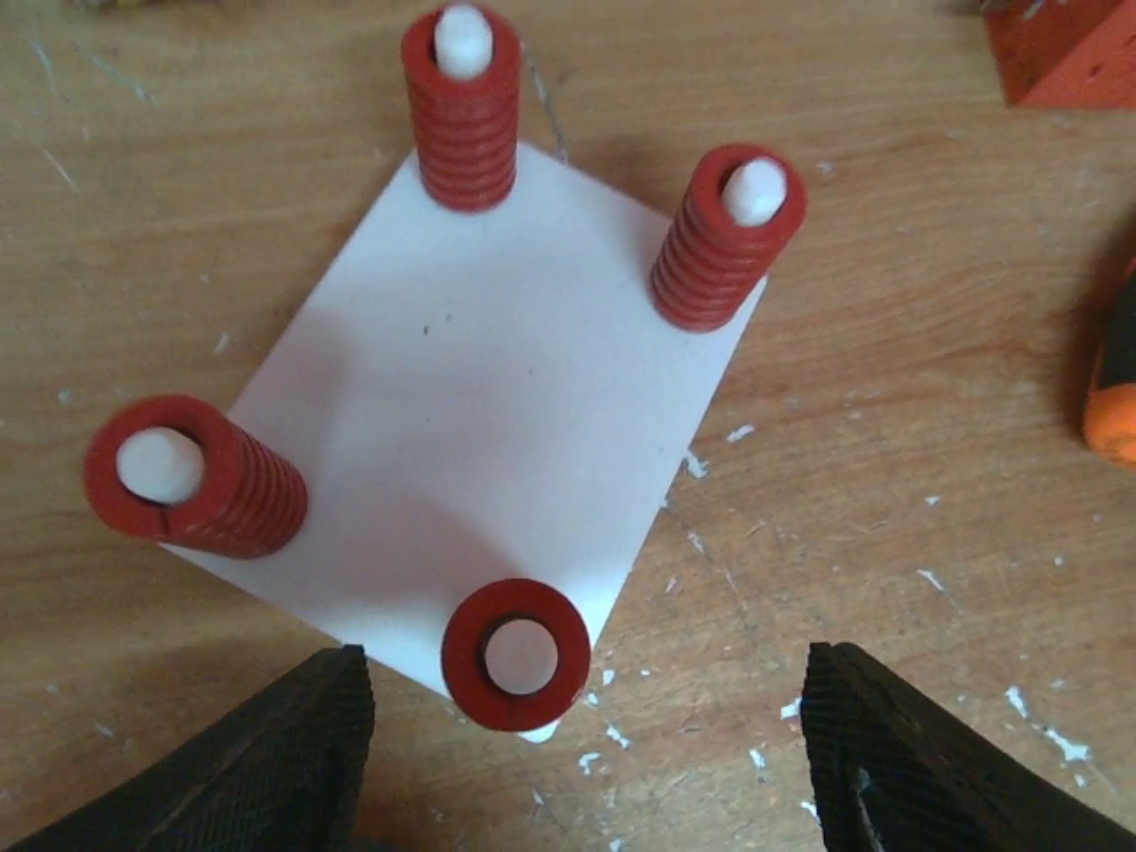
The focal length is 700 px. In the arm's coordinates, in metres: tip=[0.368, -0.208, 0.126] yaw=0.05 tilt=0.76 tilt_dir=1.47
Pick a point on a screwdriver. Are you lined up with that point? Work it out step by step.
Screwdriver: pixel (1110, 412)
Spot straight below the gripper: (558, 671)
Gap right in the image ≈ 0.179 m
Gap up in the image ≈ 0.075 m
Image right, in the arm's axes = (cos(yaw), sin(yaw)) = (cos(0.05), sin(0.05)) = (0.999, 0.050)
Image up, in the arm's axes = (-sin(yaw), cos(yaw)) = (-0.050, 0.999)
Move = gap right · image right + gap up · image up = 0.179 · (0.999, 0.050) + 0.075 · (-0.050, 0.999) = (0.175, 0.084) m
Target = tip + move = (0.368, -0.208) + (0.175, 0.084) = (0.543, -0.124) m
Length of the move = √(0.175² + 0.084²) = 0.194 m
Lined up (within 0.02 m)? 0.194 ≥ 0.02, so no
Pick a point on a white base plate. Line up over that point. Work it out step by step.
White base plate: pixel (483, 400)
Spot straight below the gripper: (558, 671)
Gap right in the image ≈ -0.017 m
Gap up in the image ≈ 0.074 m
Image right, in the arm's axes = (cos(yaw), sin(yaw)) = (cos(0.05), sin(0.05)) = (0.999, 0.050)
Image up, in the arm's axes = (-sin(yaw), cos(yaw)) = (-0.050, 0.999)
Move = gap right · image right + gap up · image up = -0.017 · (0.999, 0.050) + 0.074 · (-0.050, 0.999) = (-0.021, 0.073) m
Target = tip + move = (0.368, -0.208) + (-0.021, 0.073) = (0.347, -0.135) m
Length of the move = √((-0.021)² + 0.073²) = 0.076 m
Lined up before moving (within 0.02 m)? 0.076 ≥ 0.02, so no
